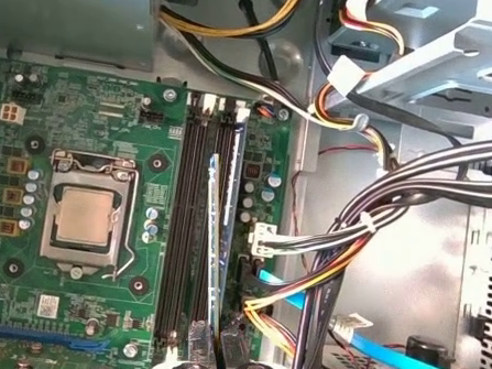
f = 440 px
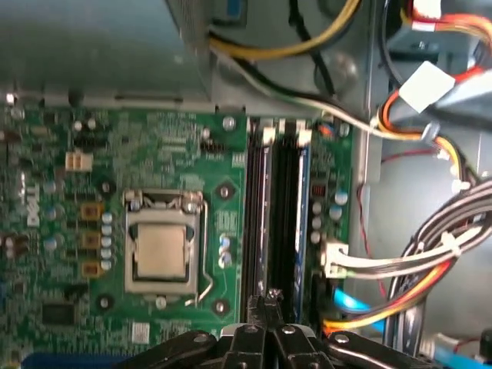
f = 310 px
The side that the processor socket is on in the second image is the left.
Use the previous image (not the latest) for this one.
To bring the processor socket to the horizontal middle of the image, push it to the right.
